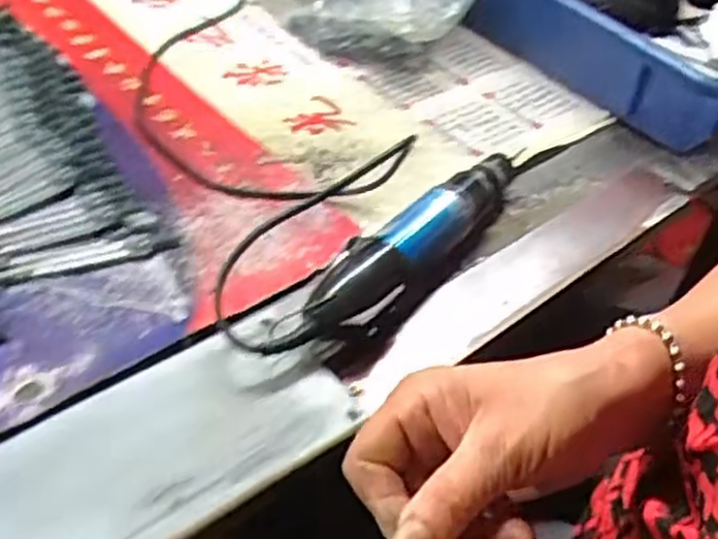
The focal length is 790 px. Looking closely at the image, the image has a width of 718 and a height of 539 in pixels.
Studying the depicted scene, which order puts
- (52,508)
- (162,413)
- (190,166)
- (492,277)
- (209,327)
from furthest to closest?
(190,166), (492,277), (209,327), (162,413), (52,508)

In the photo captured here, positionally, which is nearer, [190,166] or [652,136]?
[190,166]

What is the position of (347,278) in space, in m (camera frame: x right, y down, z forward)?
(-0.007, 0.005, 0.445)

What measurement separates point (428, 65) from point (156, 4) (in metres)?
0.27

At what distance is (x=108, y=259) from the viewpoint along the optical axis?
19.00 inches

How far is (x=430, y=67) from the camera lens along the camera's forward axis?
2.242 feet

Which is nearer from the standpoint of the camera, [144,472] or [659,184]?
[144,472]

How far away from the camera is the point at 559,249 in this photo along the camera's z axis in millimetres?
524

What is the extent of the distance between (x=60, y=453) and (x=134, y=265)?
136mm

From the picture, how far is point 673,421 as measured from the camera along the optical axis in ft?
1.18

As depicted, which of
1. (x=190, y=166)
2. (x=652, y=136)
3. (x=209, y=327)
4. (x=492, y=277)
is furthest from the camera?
(x=652, y=136)

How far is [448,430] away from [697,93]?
0.39 m

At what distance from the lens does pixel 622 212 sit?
0.55 meters

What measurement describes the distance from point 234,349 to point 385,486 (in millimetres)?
137

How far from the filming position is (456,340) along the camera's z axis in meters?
0.46

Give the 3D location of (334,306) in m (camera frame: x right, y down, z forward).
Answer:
(-0.013, 0.020, 0.434)

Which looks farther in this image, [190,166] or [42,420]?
[190,166]

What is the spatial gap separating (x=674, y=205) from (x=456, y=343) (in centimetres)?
22.4

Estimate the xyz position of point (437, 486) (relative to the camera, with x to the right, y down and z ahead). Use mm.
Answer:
(30, 84, 304)

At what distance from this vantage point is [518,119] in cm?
64.3

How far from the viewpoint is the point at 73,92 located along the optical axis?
1.956ft

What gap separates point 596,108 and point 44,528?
1.690 feet

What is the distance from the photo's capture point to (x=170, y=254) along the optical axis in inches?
19.48
